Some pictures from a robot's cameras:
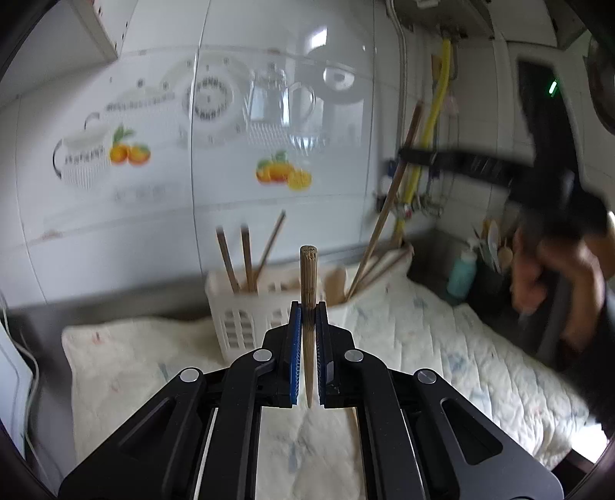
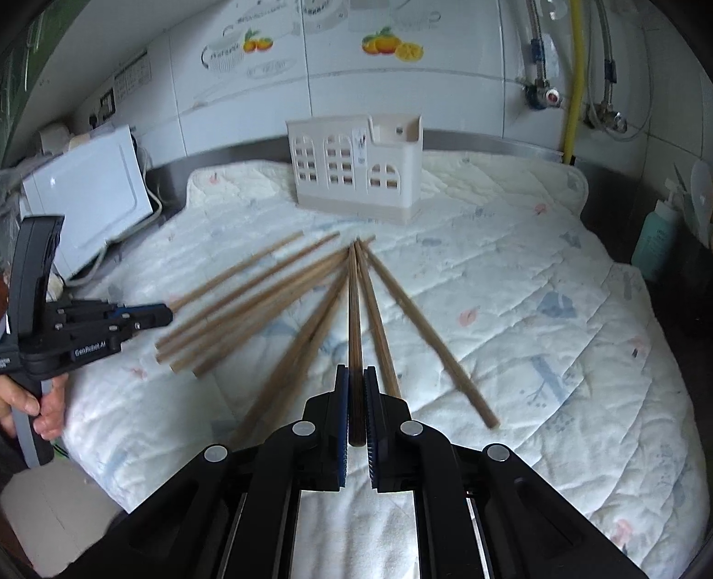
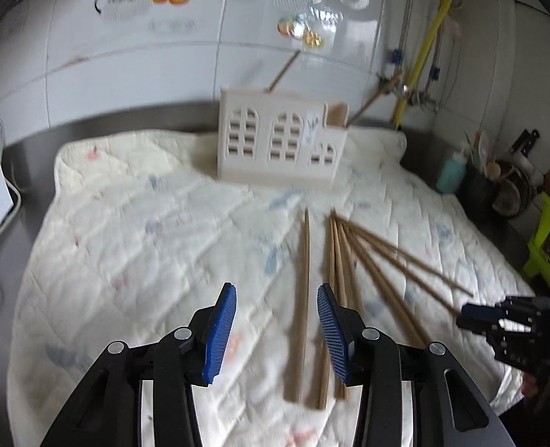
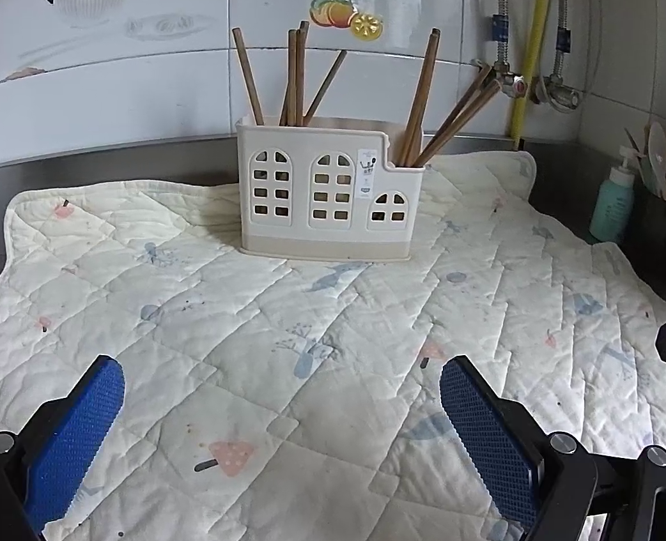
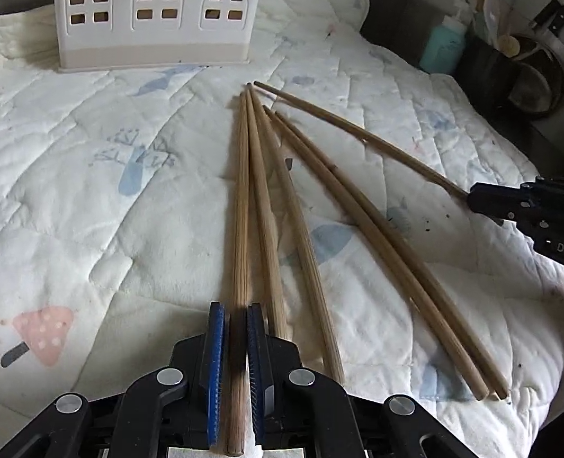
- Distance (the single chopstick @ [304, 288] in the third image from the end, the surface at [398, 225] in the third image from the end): 0.21m
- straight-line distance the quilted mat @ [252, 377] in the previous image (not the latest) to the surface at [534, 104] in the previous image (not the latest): 0.62m
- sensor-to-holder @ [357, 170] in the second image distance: 0.35m
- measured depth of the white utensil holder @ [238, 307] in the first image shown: 0.28m
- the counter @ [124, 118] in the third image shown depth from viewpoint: 0.30m
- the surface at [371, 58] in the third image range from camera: 0.39m
